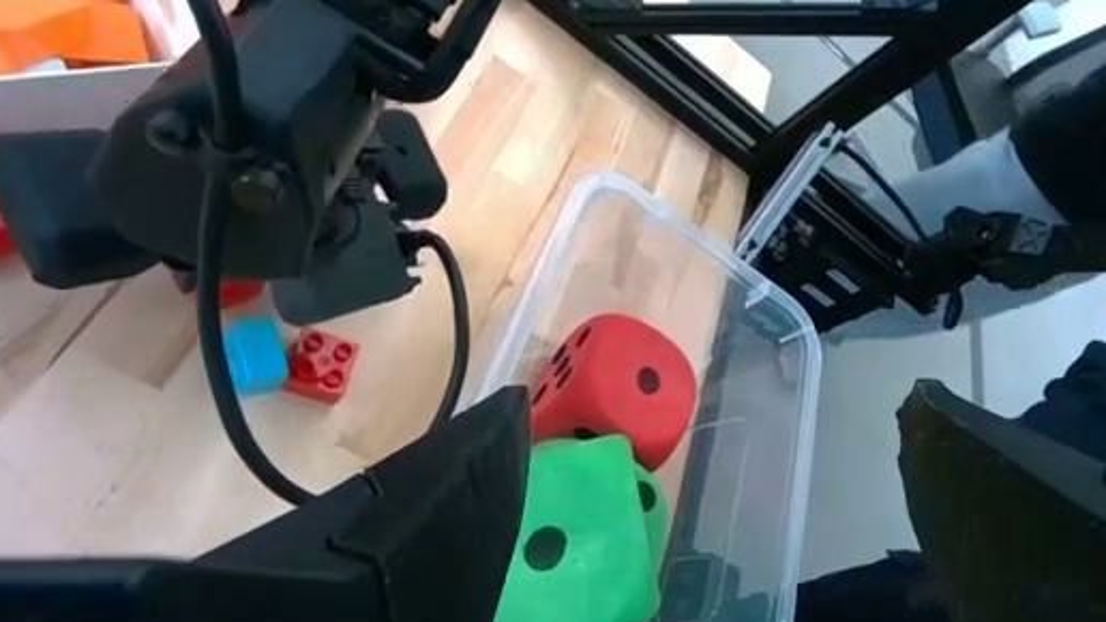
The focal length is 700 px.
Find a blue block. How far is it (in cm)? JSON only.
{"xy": [253, 348], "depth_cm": 35.0}
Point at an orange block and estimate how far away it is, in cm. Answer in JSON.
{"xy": [116, 43], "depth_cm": 36.2}
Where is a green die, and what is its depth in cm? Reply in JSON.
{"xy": [579, 595], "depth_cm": 27.8}
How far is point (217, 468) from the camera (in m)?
0.347
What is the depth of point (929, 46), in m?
0.565
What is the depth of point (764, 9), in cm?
58.6
